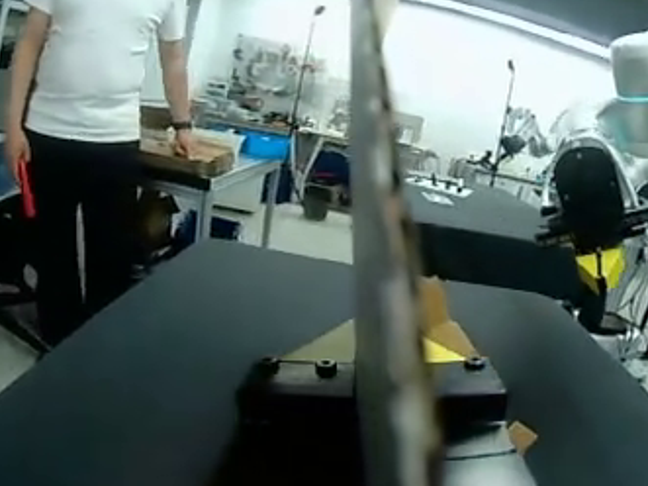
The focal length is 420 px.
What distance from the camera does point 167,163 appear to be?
1285 millimetres

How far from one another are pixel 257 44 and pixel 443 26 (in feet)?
7.410

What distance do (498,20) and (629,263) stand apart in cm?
376.9

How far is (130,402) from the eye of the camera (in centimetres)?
32.6

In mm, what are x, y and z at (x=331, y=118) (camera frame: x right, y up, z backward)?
(80, 1432, -4631)

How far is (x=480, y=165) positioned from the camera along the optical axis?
3864 mm

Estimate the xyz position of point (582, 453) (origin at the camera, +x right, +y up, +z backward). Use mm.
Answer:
(245, -225, -316)

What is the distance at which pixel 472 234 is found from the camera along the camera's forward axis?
1162 millimetres

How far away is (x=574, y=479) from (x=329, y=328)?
0.347 m

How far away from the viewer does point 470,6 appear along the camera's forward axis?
387.7 cm

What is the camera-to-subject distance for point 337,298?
0.622 m

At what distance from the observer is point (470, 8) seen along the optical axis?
12.939 feet

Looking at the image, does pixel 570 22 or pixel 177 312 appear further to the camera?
pixel 570 22

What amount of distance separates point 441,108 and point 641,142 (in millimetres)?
4362

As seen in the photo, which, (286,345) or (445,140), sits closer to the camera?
(286,345)

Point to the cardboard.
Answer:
(392, 183)

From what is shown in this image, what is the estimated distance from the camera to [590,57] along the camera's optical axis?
4.069 m

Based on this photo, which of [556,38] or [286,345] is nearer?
[286,345]
